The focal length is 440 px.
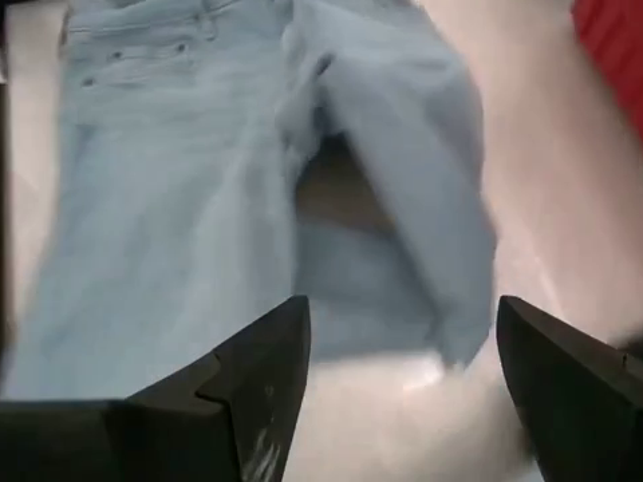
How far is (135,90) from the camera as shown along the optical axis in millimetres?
454

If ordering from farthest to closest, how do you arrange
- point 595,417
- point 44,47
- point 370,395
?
point 44,47, point 370,395, point 595,417

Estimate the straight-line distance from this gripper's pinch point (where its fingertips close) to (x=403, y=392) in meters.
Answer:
0.270

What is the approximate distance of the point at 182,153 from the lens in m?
0.428

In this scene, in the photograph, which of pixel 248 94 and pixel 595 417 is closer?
pixel 595 417

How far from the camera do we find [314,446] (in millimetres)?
343

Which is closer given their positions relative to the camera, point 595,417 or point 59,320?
point 595,417

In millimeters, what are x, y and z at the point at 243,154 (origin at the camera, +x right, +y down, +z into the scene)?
(-73, -82, 421)

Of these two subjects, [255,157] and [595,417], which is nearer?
[595,417]

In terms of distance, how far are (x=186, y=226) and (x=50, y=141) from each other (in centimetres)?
18.2

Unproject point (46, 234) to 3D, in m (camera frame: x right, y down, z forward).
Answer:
(-0.253, -0.005, 0.423)

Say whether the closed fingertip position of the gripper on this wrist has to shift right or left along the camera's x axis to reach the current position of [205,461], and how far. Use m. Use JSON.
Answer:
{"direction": "left", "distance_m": 0.035}

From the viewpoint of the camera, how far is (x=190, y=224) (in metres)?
0.406

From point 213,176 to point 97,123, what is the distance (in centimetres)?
13.7

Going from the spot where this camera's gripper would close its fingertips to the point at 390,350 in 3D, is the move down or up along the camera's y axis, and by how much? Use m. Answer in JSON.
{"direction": "down", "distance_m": 0.074}

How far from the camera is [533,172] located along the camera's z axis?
1.384 feet

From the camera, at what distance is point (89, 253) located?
1.347 ft

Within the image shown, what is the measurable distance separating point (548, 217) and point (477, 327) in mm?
142

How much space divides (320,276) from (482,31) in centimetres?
35.4

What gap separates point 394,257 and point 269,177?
0.138m

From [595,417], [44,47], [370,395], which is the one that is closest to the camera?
[595,417]

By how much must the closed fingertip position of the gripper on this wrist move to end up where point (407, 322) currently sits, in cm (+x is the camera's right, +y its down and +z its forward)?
(5.4, 5.1, 26.1)

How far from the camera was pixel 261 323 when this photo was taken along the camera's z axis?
3.38 inches

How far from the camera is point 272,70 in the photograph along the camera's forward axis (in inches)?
17.74

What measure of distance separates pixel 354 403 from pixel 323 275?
0.363 ft

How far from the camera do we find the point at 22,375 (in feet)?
1.237

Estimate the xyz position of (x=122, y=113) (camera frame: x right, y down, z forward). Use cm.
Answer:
(-19.6, -12.7, 44.8)
